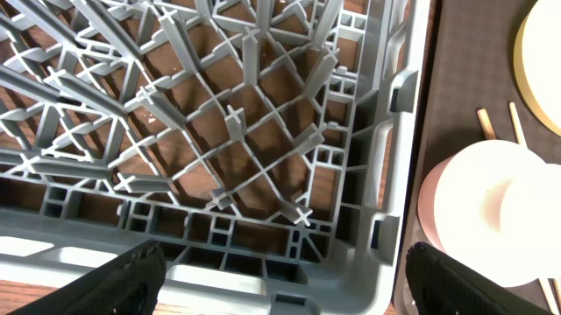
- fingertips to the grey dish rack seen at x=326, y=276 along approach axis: 9 centimetres
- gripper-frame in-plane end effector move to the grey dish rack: right by 3 centimetres, down by 11 centimetres
